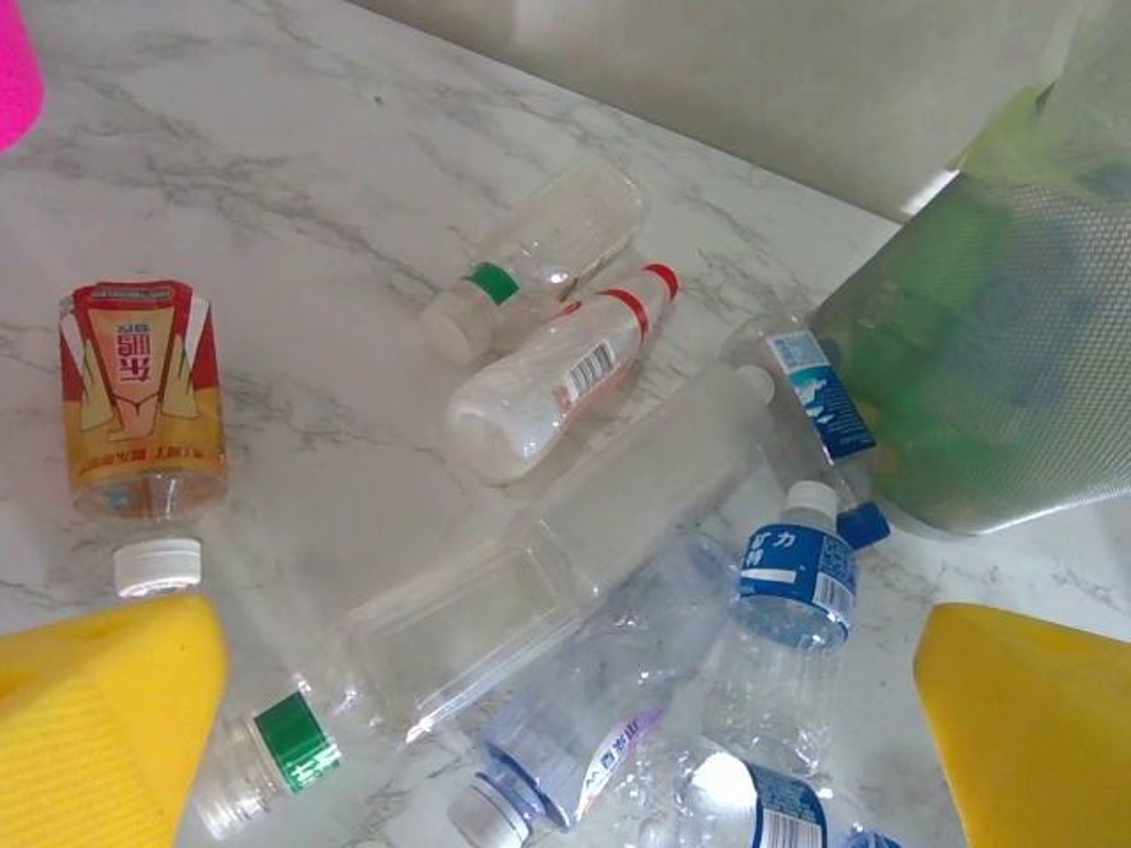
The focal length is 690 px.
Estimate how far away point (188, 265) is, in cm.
37.0
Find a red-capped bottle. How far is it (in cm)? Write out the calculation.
Location: (557, 380)
Opposite edges: (537, 332), (600, 400)
Size in the image = sqrt((600 - 537)^2 + (400 - 332)^2) = 93 px
Real size ≈ 5.1 cm
Distance = focal length * real size / size in the image = 690 * 5.1 / 93 = 37.8 cm
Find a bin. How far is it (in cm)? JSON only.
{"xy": [990, 391], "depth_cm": 38.2}
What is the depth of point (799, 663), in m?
0.411
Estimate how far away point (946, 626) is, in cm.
9.1
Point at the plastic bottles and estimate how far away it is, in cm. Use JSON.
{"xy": [615, 576], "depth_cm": 33.6}
